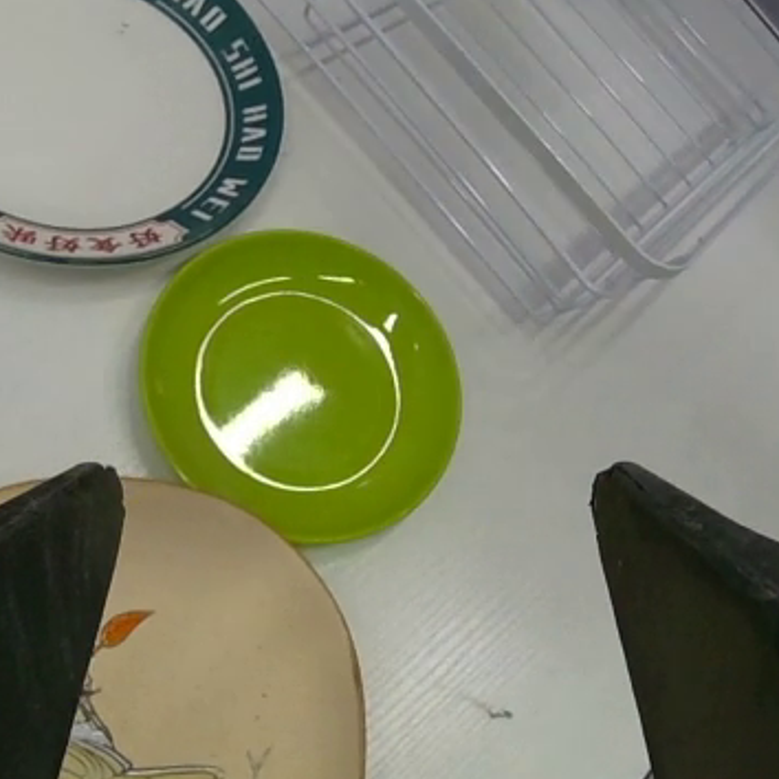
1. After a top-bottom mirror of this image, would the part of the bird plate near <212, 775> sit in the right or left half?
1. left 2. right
1
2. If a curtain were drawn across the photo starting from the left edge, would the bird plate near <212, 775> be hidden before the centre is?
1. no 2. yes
2
